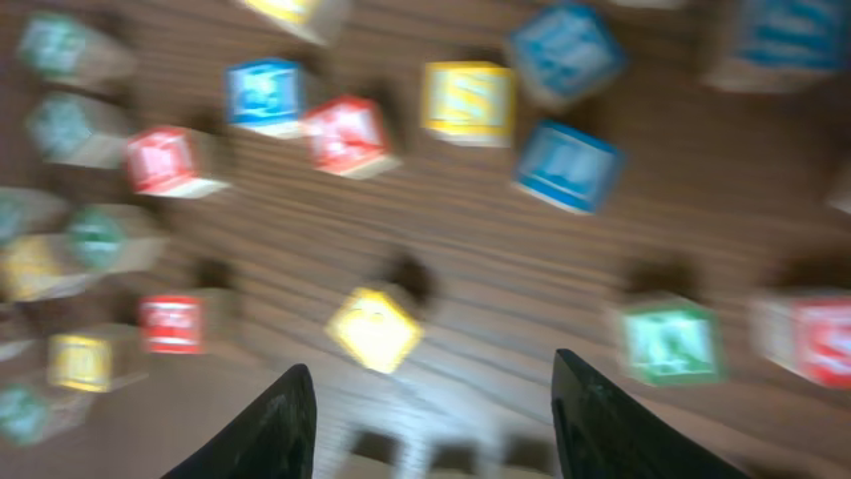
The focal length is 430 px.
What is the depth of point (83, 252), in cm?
24.1
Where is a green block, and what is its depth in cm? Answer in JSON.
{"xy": [669, 326], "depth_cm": 17.5}
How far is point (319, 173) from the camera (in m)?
0.24
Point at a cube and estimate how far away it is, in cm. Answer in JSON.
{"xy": [565, 53], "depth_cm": 18.2}
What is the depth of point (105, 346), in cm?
23.9
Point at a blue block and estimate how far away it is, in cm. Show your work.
Position in the image: (572, 165)
Edge pixels: (553, 202), (583, 134)
Span in the image = √((583 - 553)² + (202 - 134)²) = 74 px
True span ≈ 3.1 cm
Distance from the camera = focal length × true span / span in the image = 430 × 3.1 / 74 = 18.0 cm
